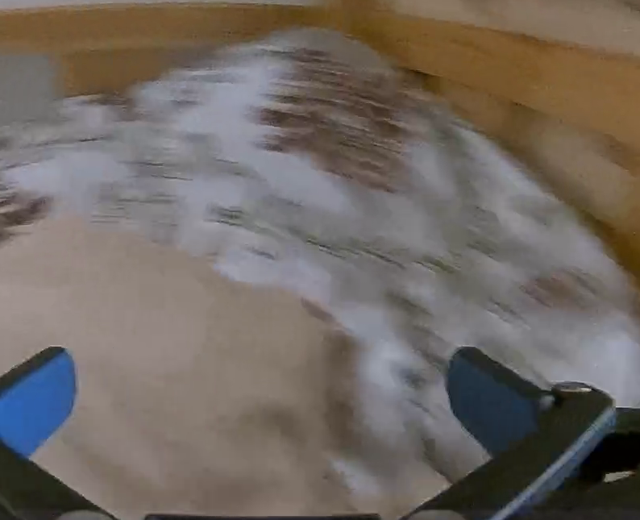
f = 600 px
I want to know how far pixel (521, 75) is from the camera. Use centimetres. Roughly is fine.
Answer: 46 centimetres or so.
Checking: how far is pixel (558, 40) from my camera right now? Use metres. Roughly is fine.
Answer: I'd say 0.43 metres.
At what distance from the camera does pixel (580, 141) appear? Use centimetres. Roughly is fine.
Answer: Somewhere near 43 centimetres.
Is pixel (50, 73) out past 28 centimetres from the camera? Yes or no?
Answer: yes
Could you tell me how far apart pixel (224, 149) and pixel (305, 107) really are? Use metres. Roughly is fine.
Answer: approx 0.09 metres
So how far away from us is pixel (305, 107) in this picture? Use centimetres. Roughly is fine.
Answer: Depth: 54 centimetres.
